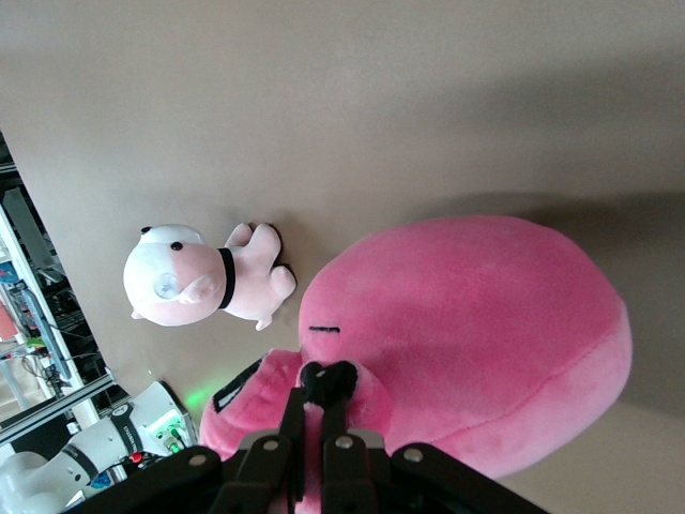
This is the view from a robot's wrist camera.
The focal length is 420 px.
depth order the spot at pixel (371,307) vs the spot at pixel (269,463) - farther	The spot at pixel (371,307)
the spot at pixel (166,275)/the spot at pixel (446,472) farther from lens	The spot at pixel (166,275)
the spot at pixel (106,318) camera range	133.7 cm
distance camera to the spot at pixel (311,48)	37.3 cm
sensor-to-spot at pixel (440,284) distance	18.9 cm
